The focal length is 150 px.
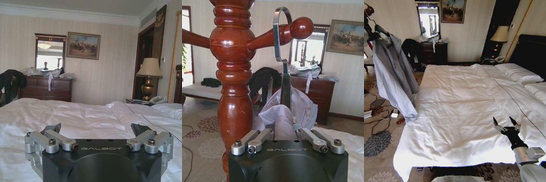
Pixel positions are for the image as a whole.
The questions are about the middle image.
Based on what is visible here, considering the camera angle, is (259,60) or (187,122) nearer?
(187,122)

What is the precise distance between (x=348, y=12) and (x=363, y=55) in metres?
0.891

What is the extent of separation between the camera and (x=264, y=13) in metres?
3.177

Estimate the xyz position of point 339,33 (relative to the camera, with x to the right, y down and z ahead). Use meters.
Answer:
(1.323, -1.148, 2.964)

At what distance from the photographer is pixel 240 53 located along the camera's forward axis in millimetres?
271

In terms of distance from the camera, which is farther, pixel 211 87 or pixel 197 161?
pixel 211 87

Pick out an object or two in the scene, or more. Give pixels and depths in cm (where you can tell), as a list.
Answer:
- hanger (285, 93)
- wooden coat stand (232, 75): 28.5 cm
- ball-tipped peg (299, 28): 20.2 cm

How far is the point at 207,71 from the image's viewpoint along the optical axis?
3793 millimetres

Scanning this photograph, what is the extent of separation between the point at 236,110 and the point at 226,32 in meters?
0.150

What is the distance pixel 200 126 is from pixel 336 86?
2.796 metres

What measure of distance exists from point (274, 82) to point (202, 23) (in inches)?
90.68

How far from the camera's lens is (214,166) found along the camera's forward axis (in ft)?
5.635

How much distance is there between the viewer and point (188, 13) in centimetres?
360.3

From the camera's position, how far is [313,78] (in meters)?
2.842

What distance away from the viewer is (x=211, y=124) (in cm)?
260.6

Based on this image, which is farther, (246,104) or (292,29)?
(246,104)

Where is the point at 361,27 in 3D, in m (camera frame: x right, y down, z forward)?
(1.714, -1.230, 2.861)

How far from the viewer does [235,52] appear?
0.268 meters
